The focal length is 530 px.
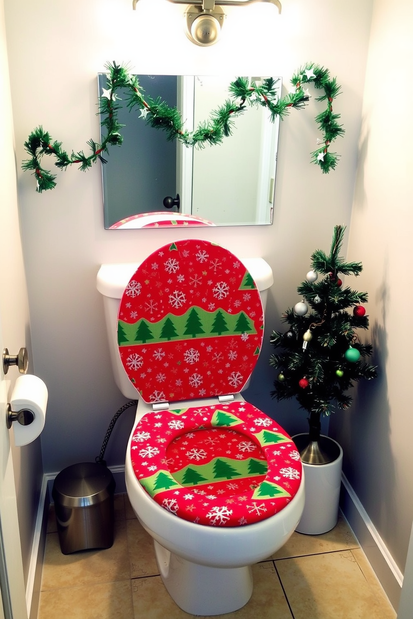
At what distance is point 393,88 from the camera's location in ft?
4.71

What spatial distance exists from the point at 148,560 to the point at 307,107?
1445 mm

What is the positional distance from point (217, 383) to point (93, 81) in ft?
2.97

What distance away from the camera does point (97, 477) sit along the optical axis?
5.37 feet

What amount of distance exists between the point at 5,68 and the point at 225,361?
960mm

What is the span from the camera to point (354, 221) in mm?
1714

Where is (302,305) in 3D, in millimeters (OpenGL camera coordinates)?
(281, 10, -1561)

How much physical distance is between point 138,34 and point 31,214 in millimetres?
571

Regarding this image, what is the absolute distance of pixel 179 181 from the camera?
1.57 m

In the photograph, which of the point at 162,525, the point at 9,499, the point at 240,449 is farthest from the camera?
the point at 240,449

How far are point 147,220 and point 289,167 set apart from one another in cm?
47

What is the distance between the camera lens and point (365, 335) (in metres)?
1.67

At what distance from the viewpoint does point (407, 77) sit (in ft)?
4.49

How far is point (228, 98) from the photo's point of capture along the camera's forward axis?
1513 millimetres

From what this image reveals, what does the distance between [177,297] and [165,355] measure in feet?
0.55

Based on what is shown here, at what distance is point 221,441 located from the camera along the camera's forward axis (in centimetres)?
140

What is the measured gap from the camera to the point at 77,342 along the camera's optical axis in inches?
66.3

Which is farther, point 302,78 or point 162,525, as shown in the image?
point 302,78

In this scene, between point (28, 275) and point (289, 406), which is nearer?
point (28, 275)

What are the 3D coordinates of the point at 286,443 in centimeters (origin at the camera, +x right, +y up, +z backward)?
(20, -34, -135)

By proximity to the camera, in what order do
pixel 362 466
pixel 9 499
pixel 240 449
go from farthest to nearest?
pixel 362 466
pixel 240 449
pixel 9 499

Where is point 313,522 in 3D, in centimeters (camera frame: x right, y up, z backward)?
(34, -68, -169)
